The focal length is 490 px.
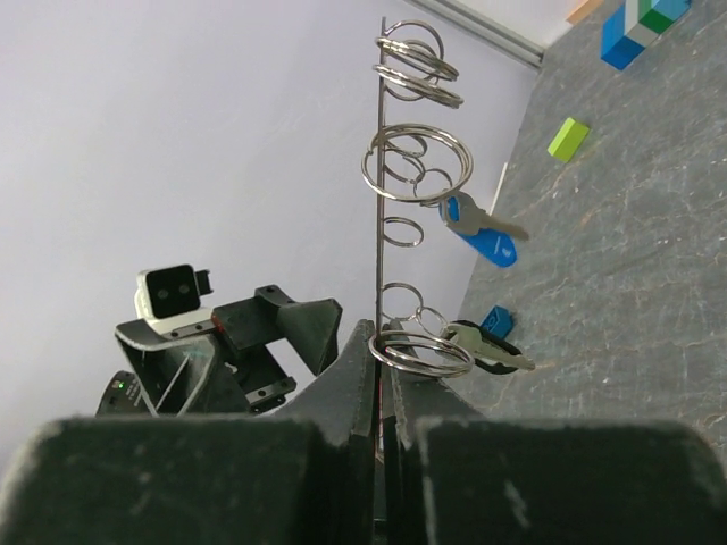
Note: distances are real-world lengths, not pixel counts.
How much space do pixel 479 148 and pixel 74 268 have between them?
70.0 centimetres

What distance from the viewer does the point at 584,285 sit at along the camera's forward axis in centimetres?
50.1

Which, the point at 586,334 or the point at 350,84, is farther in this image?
the point at 350,84

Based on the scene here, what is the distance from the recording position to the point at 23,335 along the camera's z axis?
740 mm

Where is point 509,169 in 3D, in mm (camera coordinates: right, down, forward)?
(244, -171, 807)

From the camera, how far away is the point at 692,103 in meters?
0.442

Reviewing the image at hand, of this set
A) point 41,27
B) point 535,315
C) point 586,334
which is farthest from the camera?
point 41,27

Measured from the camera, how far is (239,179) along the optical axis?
2.644ft

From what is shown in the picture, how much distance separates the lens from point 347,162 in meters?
0.844

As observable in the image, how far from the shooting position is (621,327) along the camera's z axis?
427 millimetres

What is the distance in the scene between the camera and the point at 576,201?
1.879 ft

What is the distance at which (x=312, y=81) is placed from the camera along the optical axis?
0.835m

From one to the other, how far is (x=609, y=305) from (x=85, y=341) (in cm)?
72.2

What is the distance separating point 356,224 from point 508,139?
0.335 meters

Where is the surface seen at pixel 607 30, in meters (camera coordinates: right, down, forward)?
(0.300, -0.298, 0.587)

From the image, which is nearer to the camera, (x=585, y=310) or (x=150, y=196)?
(x=585, y=310)

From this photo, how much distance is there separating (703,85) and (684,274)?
191mm

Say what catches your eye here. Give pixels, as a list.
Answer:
- keyrings [417,162]
